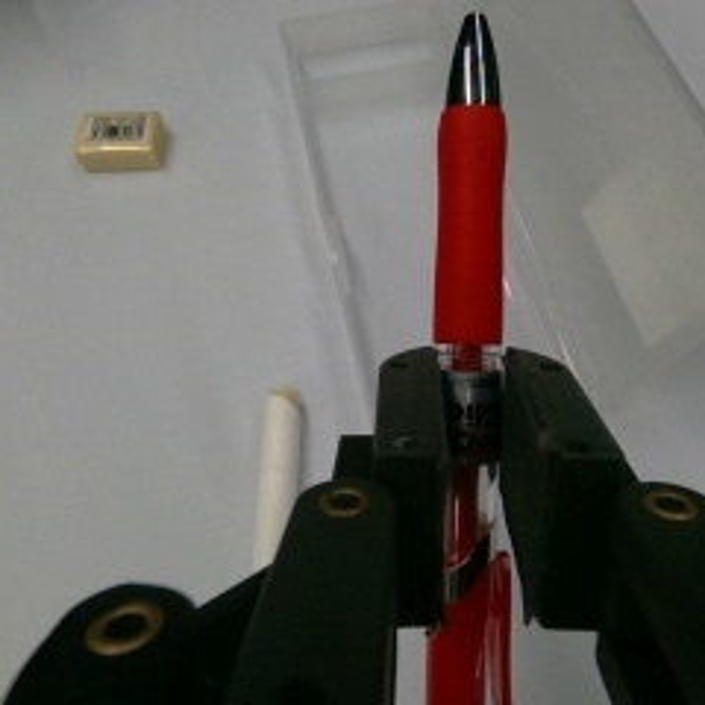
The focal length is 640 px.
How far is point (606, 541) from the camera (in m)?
0.073
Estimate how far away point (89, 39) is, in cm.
30.5
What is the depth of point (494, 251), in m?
0.106
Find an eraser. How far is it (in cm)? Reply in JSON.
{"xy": [121, 139], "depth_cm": 25.8}
